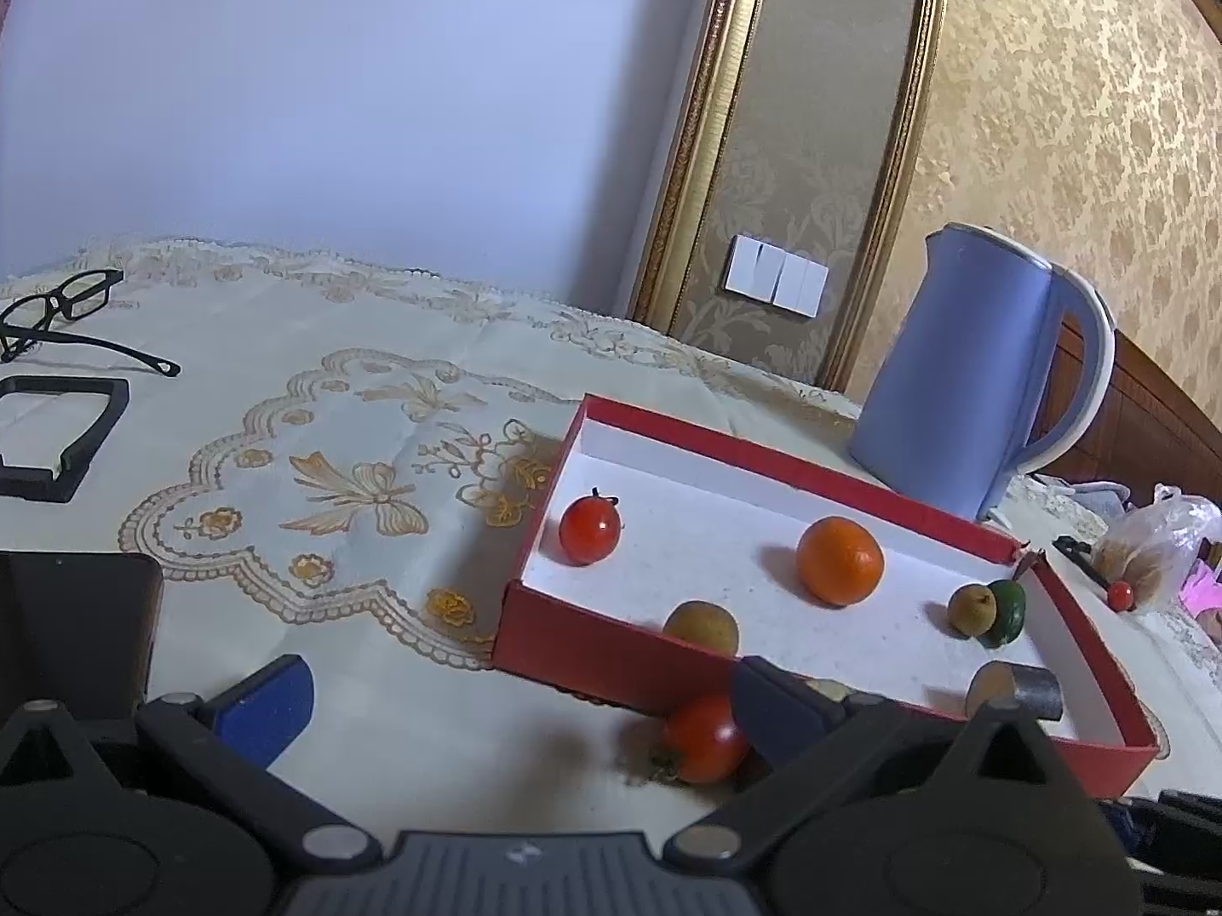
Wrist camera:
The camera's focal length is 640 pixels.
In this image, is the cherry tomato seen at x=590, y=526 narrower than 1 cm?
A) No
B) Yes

A

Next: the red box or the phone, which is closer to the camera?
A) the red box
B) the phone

B

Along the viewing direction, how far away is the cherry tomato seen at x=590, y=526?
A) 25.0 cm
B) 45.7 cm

A

